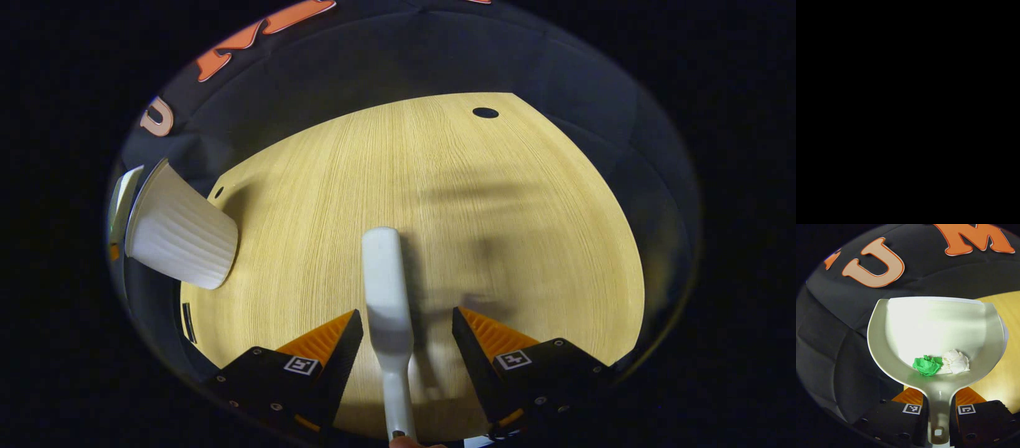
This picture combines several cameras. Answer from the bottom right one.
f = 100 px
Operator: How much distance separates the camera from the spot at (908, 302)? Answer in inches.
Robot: 6.4 in.
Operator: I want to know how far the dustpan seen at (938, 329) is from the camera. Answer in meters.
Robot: 0.155 m.
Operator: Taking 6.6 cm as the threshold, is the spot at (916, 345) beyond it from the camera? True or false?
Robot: True.
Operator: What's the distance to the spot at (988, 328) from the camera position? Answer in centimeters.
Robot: 12.5 cm.
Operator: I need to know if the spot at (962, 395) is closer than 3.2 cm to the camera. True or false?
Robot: False.
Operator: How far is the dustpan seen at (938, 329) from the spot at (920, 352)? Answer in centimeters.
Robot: 5.0 cm.
